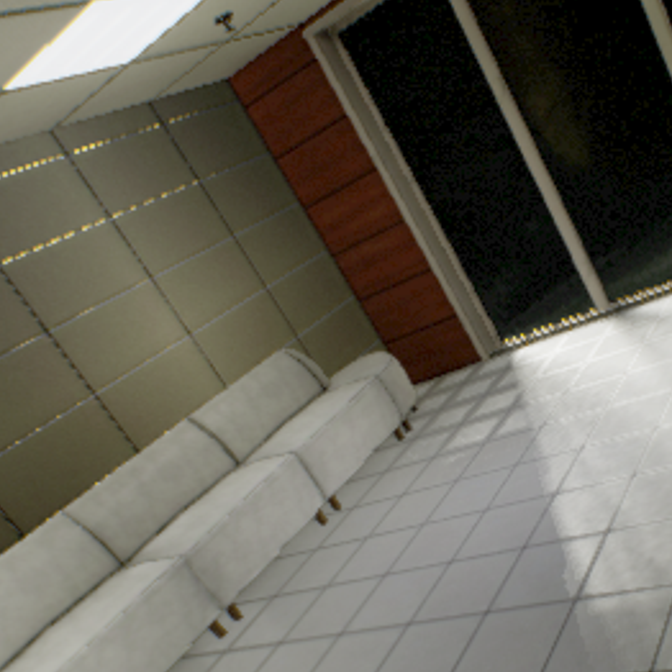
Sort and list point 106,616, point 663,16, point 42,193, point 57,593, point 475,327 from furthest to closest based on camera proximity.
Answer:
point 475,327
point 42,193
point 663,16
point 57,593
point 106,616

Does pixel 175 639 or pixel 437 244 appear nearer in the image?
pixel 175 639

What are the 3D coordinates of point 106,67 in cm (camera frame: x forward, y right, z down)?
(600, -136, -164)

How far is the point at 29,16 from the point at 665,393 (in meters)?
3.86

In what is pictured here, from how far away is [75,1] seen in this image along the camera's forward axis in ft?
15.0

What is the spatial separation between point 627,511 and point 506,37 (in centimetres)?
439

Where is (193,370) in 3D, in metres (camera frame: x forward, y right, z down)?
(6.88, -1.04, 0.32)

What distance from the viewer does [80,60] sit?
5.52 metres

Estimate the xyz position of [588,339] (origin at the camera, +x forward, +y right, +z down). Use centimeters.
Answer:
(674, 215, 3)

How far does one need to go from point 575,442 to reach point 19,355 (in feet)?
12.1

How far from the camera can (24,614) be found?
5144 mm

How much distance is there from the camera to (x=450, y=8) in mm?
6973

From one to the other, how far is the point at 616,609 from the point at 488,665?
1.99ft

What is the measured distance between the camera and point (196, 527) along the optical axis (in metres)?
5.55

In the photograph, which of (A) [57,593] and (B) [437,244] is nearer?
(A) [57,593]

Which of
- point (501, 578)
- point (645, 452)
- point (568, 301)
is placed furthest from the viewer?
point (568, 301)

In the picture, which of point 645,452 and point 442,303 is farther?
point 442,303

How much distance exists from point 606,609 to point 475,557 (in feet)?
3.84

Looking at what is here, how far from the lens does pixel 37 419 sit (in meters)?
5.91

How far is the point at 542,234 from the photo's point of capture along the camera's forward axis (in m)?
7.30

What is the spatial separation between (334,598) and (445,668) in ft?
4.73

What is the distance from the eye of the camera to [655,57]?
6.19 metres

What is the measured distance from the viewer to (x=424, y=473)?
5976 mm
